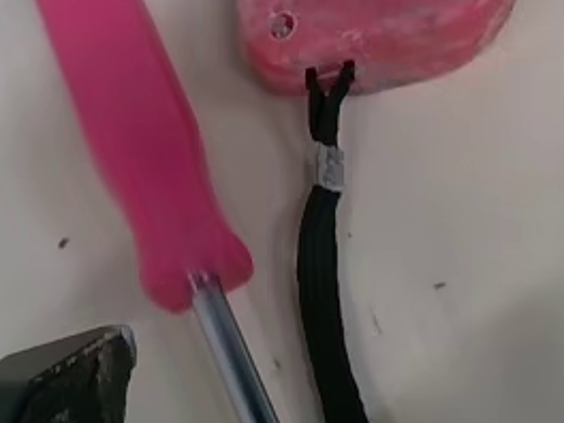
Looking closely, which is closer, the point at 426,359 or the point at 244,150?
the point at 426,359

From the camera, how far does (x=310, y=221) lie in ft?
0.470

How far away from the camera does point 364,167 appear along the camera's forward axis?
150 mm

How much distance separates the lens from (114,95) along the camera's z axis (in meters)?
0.154

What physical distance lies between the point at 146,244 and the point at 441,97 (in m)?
0.061

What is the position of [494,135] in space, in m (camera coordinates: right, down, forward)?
(0.038, -0.013, 0.149)

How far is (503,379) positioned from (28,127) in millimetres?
102

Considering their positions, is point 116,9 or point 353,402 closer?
point 353,402

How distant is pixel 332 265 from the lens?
0.141 meters

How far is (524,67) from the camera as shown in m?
0.157

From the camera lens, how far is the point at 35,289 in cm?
14.5

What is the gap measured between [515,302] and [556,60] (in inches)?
2.05

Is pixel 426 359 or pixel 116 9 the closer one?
pixel 426 359

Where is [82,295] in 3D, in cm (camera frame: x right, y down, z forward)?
(-3.3, 1.5, 14.3)

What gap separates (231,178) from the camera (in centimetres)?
15.3

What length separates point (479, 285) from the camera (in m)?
0.133

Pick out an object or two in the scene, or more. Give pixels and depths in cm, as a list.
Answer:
- pink-handled screwdriver (133, 118): 15.1 cm

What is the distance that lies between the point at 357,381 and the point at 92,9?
8.8cm
